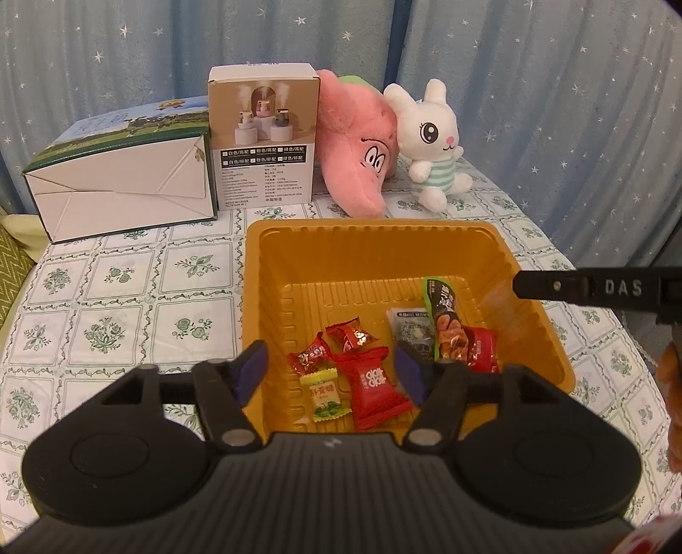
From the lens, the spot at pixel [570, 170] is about 25.6 inches away.
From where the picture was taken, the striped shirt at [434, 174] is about 16.7 inches away.
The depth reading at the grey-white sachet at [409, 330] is 10.9 inches.
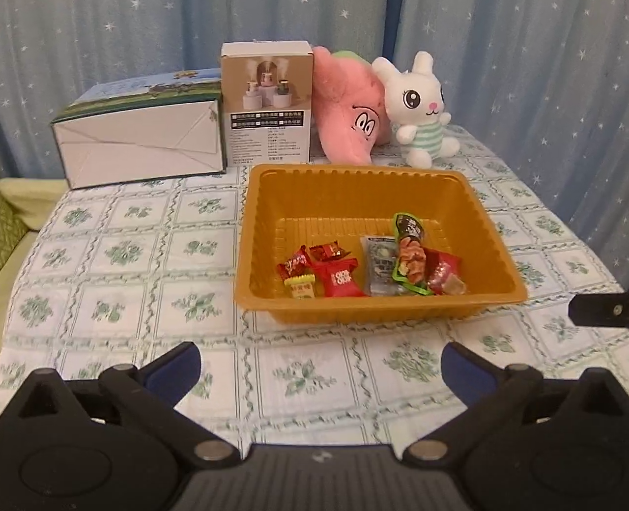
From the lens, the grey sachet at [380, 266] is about 14.8 inches away.
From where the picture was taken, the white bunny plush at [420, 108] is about 20.2 inches away.
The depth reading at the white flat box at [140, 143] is 18.9 inches.
